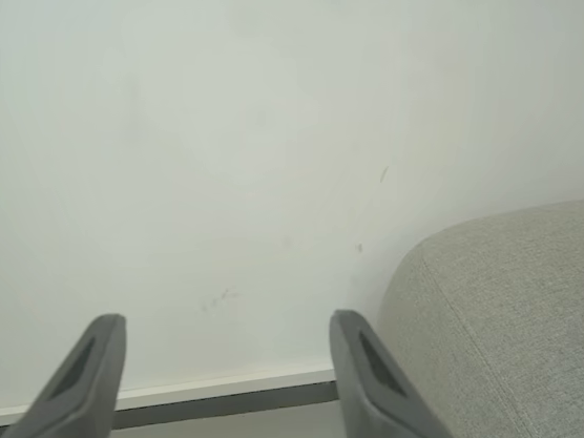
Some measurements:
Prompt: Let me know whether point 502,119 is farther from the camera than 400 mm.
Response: yep

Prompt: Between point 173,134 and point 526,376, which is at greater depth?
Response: point 173,134

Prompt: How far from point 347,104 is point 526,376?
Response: 355 mm

